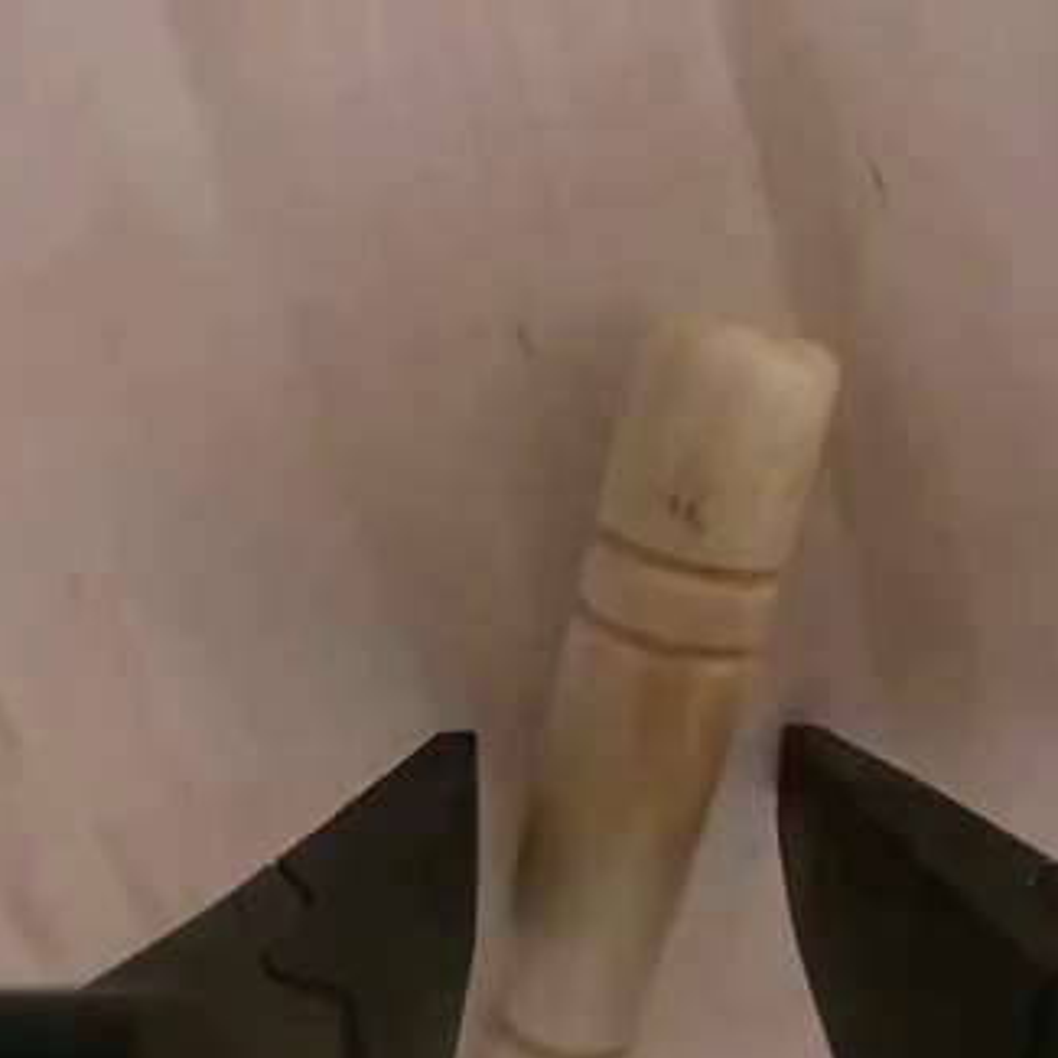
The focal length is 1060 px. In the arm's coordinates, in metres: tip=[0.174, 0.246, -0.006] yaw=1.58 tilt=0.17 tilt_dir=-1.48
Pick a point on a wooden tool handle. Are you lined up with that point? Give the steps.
Wooden tool handle: pixel (649, 685)
Where the gripper would land: (635, 772)
Gap right in the picture ≈ 0.002 m
Gap up in the picture ≈ 0.018 m
Picture right, in the arm's axes = (cos(yaw), sin(yaw)) = (cos(1.58), sin(1.58)) = (-0.009, 1.000)
Picture up, in the arm's axes = (-sin(yaw), cos(yaw)) = (-1.000, -0.009)
Move = gap right * picture right + gap up * picture up = 0.002 * (-0.009, 1.000) + 0.018 * (-1.000, -0.009) = (-0.018, 0.002) m
New position = tip + move = (0.174, 0.246) + (-0.018, 0.002) = (0.156, 0.248) m
Length of the move = sqrt((-0.018)^2 + 0.002^2) = 0.018 m
Lined up (within 0.02 m)? 0.018 < 0.02, so yes
